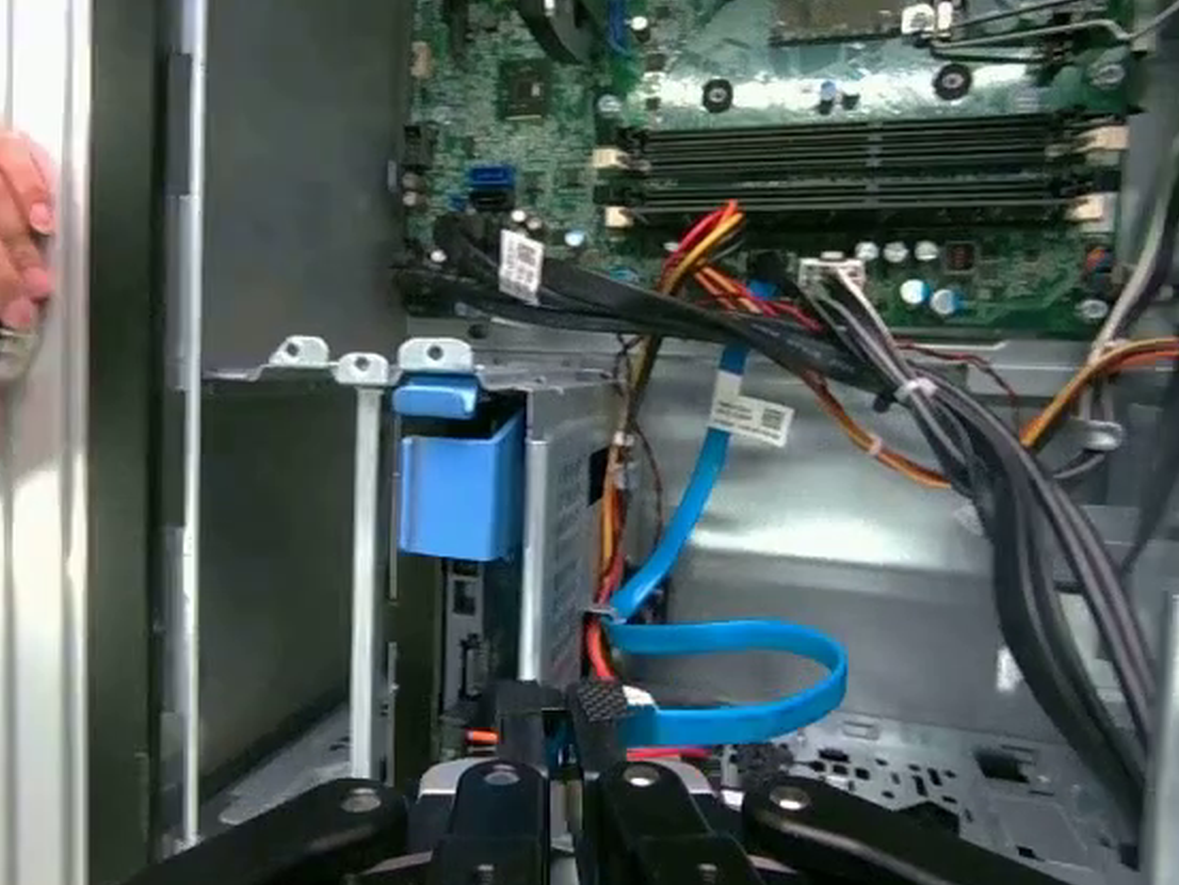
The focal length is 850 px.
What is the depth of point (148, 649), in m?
0.193
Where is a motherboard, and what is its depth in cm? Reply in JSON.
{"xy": [828, 54], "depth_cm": 28.5}
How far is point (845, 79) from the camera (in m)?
0.281
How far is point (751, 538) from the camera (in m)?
0.315
